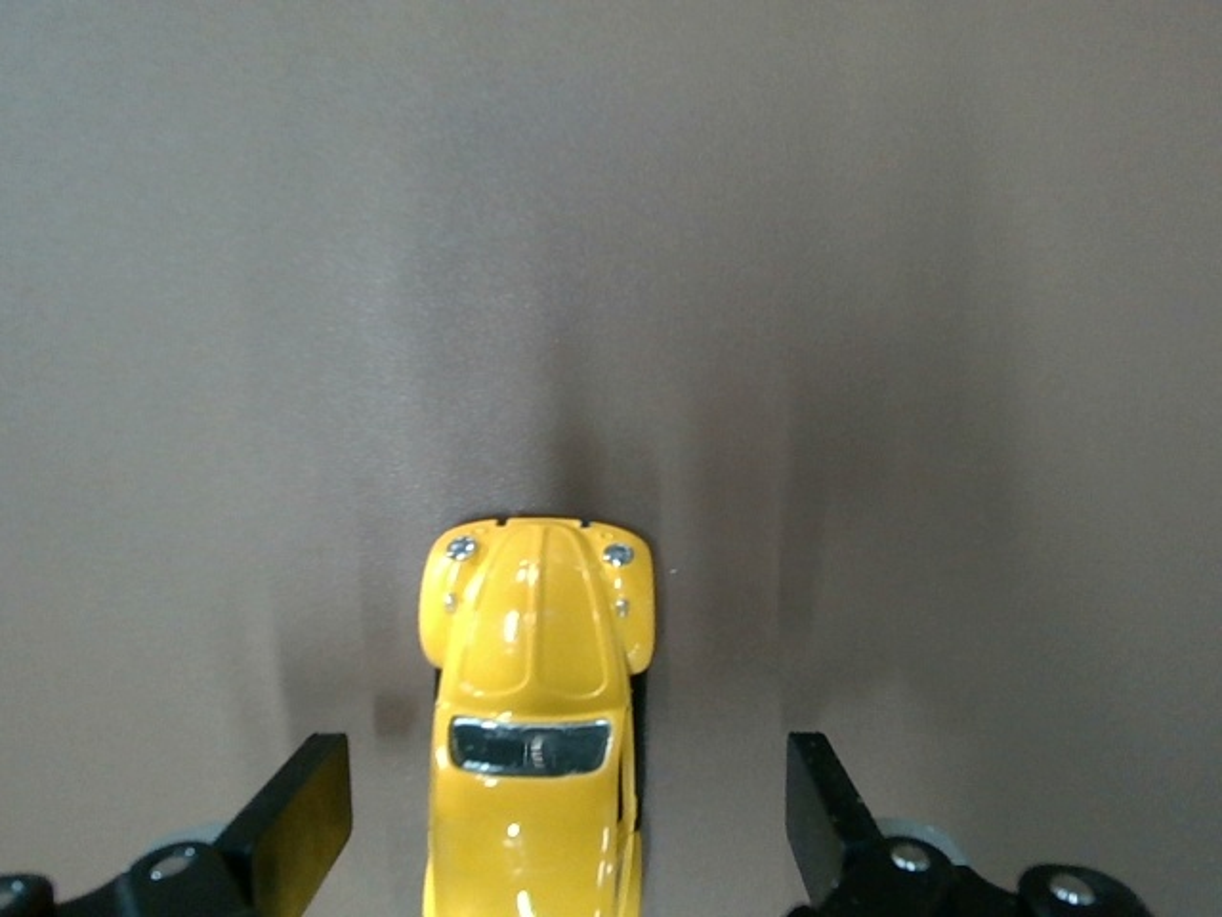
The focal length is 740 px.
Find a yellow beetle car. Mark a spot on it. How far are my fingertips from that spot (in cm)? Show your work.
Where the fingertips would meet: pixel (570, 746), depth ~ 16.4 cm
Yellow beetle car: pixel (537, 606), depth ~ 14.1 cm
Ahead = object depth - fingertip depth = 14.1 - 16.4 = -2.3 cm
Right of the fingertips ~ -0.5 cm
Down from the fingertips ~ -3.6 cm
Distance = sqrt(ahead**2 + right**2 + down**2) = sqrt((-2.3)**2 + (-0.5)**2 + (-3.6)**2) = 4.3 cm
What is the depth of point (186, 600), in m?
0.162
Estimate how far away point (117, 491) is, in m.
0.159
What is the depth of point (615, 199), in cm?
15.6
